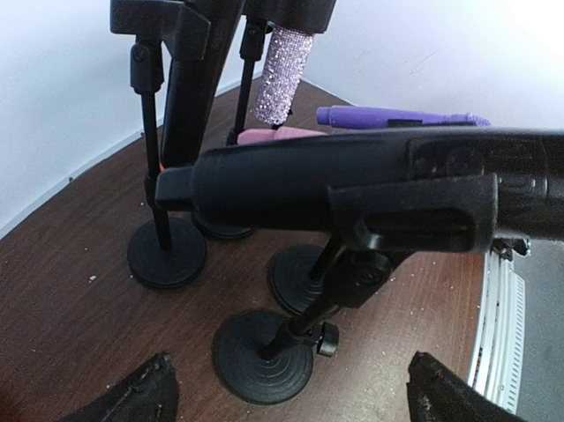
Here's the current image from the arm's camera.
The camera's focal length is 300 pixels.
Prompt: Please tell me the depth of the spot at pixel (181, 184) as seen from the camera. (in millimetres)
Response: The depth is 117 millimetres.

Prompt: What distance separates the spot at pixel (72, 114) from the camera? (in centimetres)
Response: I'd estimate 38.6 centimetres.

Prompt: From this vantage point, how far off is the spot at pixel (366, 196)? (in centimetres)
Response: The spot at pixel (366, 196) sits about 7.8 centimetres away.

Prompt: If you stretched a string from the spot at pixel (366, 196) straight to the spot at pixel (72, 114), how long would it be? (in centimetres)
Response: They're about 50.0 centimetres apart.

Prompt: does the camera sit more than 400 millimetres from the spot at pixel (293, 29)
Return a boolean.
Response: False

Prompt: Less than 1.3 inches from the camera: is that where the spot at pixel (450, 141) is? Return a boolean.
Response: False

